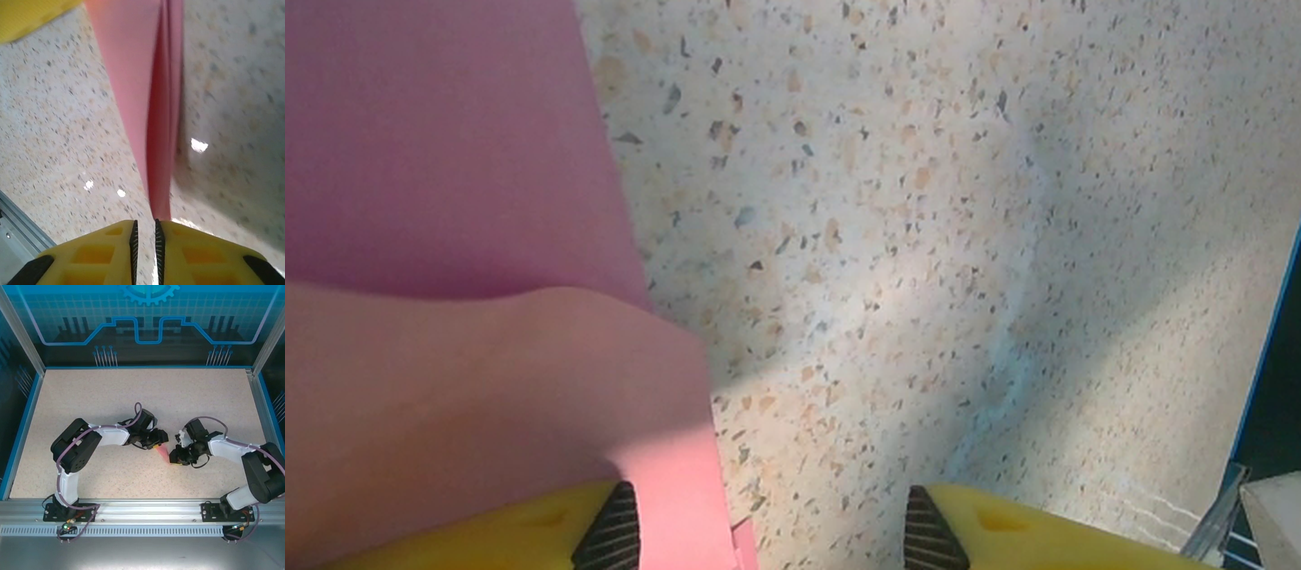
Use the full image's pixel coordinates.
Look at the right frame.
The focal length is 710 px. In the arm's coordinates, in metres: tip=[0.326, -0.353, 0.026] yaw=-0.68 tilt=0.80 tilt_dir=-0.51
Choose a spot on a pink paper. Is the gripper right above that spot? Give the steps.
Pink paper: at (381, 96)
Spot straight below the gripper: (695, 464)
Error right in the image ≈ -0.033 m
Error up in the image ≈ 0.057 m
Image right, in the arm's axes = (cos(yaw), sin(yaw)) = (cos(-0.68), sin(-0.68)) = (0.778, -0.629)
Image up, in the arm's axes = (-sin(yaw), cos(yaw)) = (0.629, 0.778)
Move = error right * image right + error up * image up = -0.033 * (0.778, -0.629) + 0.057 * (0.629, 0.778) = (0.010, 0.065) m
Target = tip + move = (0.326, -0.353) + (0.010, 0.065) = (0.336, -0.288) m
Length of the move = sqrt(0.010^2 + 0.065^2) = 0.066 m
Lined up (within 0.02 m)? 0.066 >= 0.02, so no
